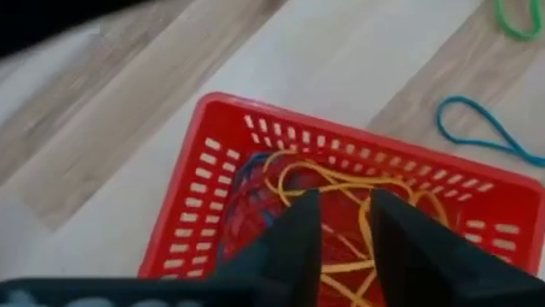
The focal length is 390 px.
The camera sees point (471, 165) at a depth of 6.0 inches.
The distance of point (469, 143) from point (260, 68) is about 5.1 inches.
The estimated depth of point (218, 102) from the camera is 6.6 inches.
The distance from the camera to point (260, 68) is 9.1 inches.
The distance from point (432, 267) to point (6, 243) is 9.7 inches.
Point (273, 125) and point (218, 102) sit about 1.0 inches from each other.
Point (273, 125) is at a depth of 6.9 inches.
In this photo, of point (469, 143) and point (432, 267), the one closer to the camera is point (432, 267).
